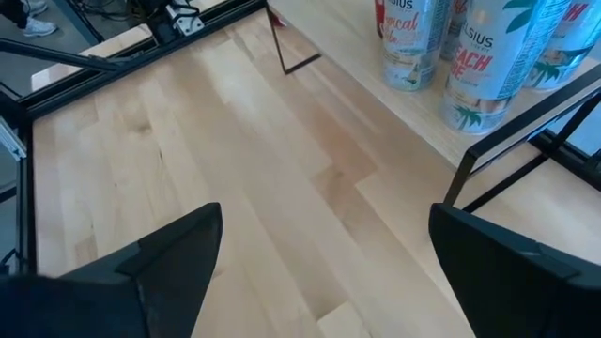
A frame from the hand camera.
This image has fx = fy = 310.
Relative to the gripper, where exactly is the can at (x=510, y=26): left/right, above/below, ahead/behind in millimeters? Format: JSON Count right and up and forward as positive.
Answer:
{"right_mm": 123, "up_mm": 73, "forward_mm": 119}
